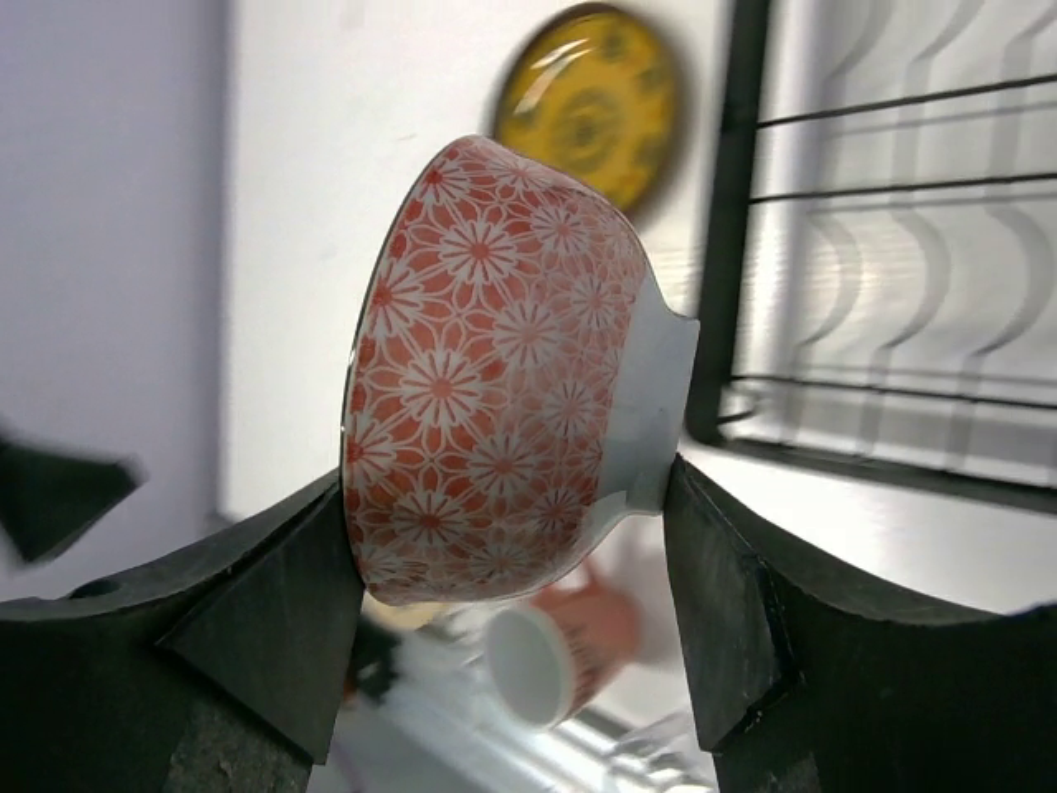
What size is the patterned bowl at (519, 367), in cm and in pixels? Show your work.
Physical size: about 8.8 cm
Edges: (467, 599), (566, 176)
Size in the image = sqrt((566 - 467)^2 + (599 - 176)^2) = 434 px
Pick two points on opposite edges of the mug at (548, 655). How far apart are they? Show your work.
Physical size: about 9.8 cm
Edges: (494, 688), (635, 605)
Size in the image = sqrt((635 - 494)^2 + (688 - 605)^2) = 164 px
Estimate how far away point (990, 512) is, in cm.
28.4
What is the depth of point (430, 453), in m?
0.110
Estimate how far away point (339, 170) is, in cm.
61.3
